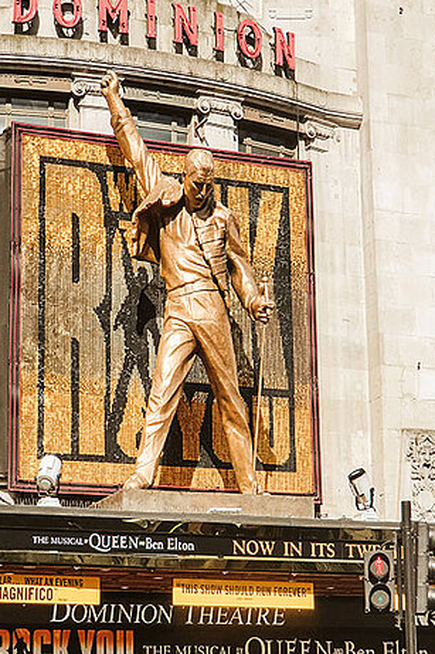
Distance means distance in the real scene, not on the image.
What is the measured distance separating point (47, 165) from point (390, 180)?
6721 millimetres

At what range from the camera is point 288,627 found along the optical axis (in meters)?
23.4

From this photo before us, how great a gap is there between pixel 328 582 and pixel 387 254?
6495 millimetres

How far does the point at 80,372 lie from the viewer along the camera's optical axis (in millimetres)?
23268

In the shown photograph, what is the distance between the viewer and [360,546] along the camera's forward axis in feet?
71.2

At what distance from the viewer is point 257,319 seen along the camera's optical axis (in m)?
22.4

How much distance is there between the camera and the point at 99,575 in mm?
21377

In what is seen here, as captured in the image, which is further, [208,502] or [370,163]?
[370,163]

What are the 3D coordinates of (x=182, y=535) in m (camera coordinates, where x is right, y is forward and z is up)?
(-0.50, 20.46, -2.92)

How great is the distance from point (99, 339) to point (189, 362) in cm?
187

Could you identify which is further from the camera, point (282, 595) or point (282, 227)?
point (282, 227)

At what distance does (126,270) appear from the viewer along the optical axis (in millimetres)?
23984

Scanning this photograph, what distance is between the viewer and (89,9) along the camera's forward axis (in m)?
25.2

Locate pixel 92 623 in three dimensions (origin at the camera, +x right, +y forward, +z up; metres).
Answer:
(-1.90, 22.17, -4.51)

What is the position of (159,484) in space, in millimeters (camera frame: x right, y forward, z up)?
(-938, 23600, -2541)

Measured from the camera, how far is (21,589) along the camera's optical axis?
19955 mm

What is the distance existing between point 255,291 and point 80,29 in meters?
5.88

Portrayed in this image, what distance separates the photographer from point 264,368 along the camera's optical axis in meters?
24.9

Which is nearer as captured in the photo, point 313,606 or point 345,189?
point 313,606

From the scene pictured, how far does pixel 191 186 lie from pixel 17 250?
2.95 metres

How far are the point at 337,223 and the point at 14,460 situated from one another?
314 inches
